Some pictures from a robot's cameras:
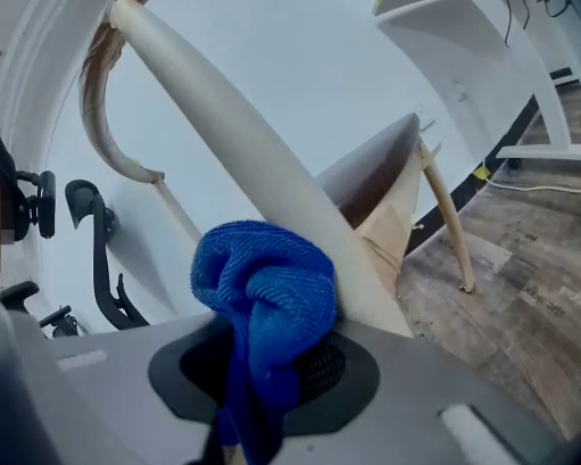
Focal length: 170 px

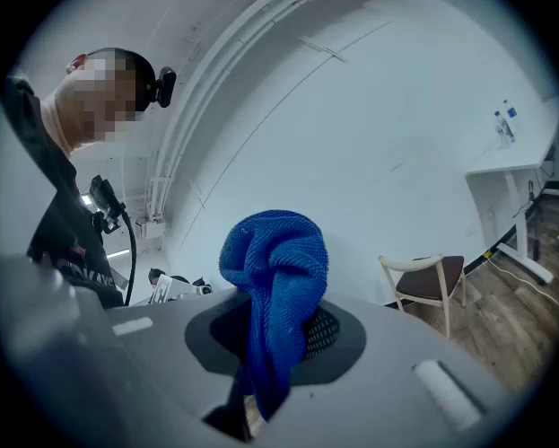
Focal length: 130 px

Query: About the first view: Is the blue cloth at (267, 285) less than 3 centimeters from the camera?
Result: No
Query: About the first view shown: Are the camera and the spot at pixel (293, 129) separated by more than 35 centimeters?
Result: Yes
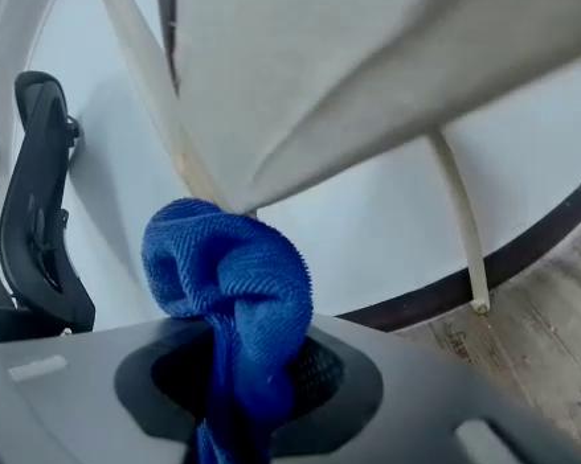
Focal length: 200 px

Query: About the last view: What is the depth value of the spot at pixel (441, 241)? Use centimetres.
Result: 33
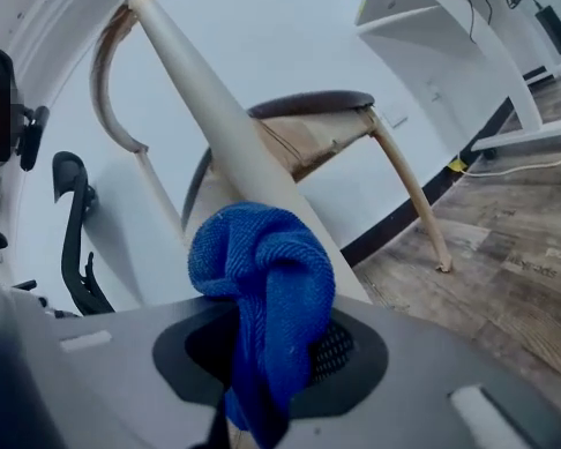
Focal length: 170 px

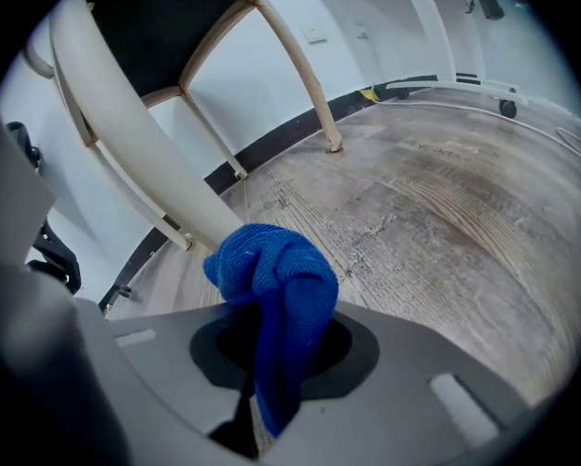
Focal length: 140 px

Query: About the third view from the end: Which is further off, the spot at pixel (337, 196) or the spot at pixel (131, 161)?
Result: spot at pixel (131, 161)
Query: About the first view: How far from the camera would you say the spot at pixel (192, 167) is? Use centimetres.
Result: 55
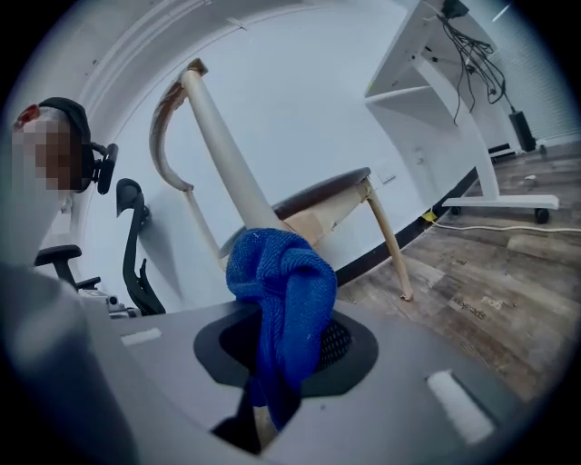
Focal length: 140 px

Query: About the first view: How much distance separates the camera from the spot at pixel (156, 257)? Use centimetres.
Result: 68
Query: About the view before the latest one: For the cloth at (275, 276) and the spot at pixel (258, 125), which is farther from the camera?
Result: spot at pixel (258, 125)
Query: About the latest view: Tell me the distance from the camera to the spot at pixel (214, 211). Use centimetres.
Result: 64
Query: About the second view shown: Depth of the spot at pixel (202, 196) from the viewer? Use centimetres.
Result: 192
